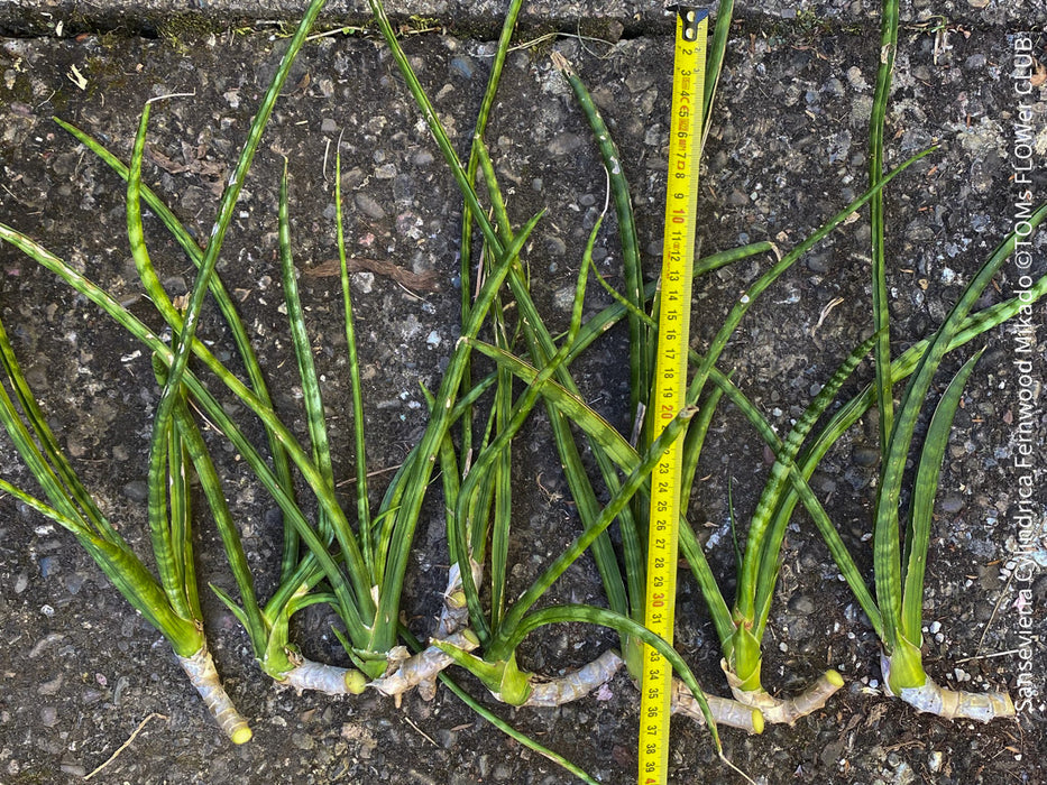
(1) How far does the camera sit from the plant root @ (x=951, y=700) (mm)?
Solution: 516
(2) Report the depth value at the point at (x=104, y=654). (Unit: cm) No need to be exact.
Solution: 52
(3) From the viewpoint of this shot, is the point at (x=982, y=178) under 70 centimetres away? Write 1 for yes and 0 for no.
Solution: 1
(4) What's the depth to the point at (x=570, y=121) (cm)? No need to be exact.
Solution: 52
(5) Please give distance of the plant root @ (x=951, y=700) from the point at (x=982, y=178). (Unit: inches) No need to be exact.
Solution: 11
